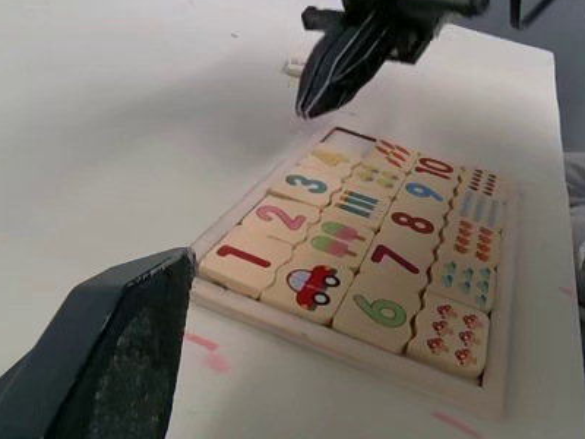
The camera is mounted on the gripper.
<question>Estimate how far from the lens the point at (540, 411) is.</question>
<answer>I'd estimate 19.3 centimetres.</answer>
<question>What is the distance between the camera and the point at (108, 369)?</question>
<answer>6.9 centimetres from the camera.</answer>
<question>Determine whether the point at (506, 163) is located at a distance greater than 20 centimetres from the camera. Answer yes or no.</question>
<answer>Yes</answer>
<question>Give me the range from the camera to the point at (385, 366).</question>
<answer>Its depth is about 19.6 centimetres.</answer>
